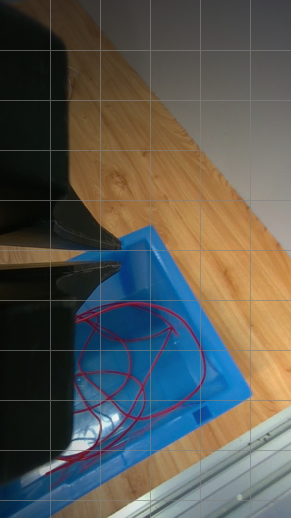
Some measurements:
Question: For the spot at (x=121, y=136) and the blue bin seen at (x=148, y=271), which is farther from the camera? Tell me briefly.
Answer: The spot at (x=121, y=136) is farther.

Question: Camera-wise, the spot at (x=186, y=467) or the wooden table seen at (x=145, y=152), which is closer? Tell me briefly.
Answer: The spot at (x=186, y=467) is nearer the lens.

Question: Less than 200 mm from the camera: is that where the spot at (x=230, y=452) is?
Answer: no

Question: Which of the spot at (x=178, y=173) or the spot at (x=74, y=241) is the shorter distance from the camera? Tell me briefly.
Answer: The spot at (x=74, y=241).

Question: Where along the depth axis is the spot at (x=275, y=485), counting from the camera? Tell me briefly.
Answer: The camera is 260 mm from the spot at (x=275, y=485).

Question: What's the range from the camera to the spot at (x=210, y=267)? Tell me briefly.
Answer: Maybe 337 mm.

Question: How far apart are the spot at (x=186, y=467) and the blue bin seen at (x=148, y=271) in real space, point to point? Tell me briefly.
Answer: About 188 mm.

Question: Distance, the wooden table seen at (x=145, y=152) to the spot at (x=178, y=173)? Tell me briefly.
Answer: I get 73 mm.

